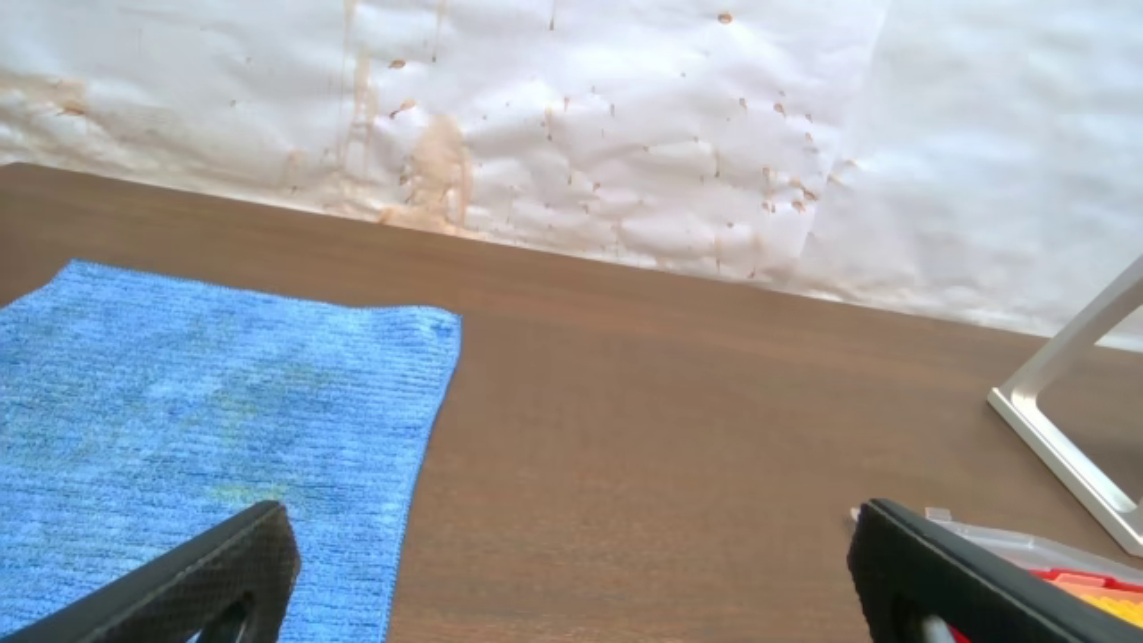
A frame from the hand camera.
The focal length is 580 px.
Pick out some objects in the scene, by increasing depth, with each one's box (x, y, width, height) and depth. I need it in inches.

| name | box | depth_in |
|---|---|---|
| blue cloth | [0, 263, 461, 380] | 12.7 |
| white metal stand | [988, 257, 155, 300] | 19.1 |

